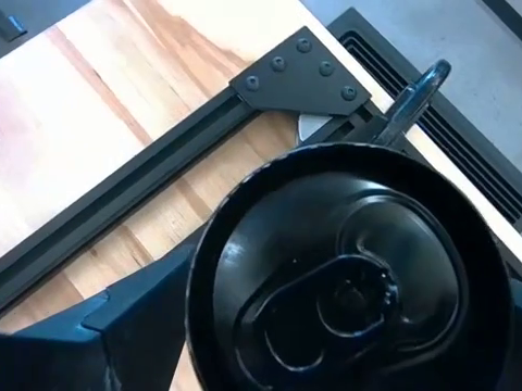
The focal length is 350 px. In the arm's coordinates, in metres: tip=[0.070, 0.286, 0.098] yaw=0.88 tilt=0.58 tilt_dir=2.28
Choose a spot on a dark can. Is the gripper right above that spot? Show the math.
Dark can: at (346, 270)
Going straight down, the gripper lands at: (310, 260)
Error right in the picture ≈ 0.001 m
Error up in the picture ≈ -0.004 m
Picture right, in the arm's axes = (cos(yaw), sin(yaw)) = (cos(0.88), sin(0.88)) = (0.637, 0.771)
Picture up, in the arm's axes = (-sin(yaw), cos(yaw)) = (-0.771, 0.637)
Move = error right * picture right + error up * picture up = 0.001 * (0.637, 0.771) + (-0.004) * (-0.771, 0.637) = (0.004, -0.002) m
New position = tip + move = (0.070, 0.286) + (0.004, -0.002) = (0.074, 0.284) m
Length of the move = sqrt(0.004^2 + (-0.002)^2) = 0.004 m
Lined up (within 0.02 m)? 0.004 < 0.02, so yes
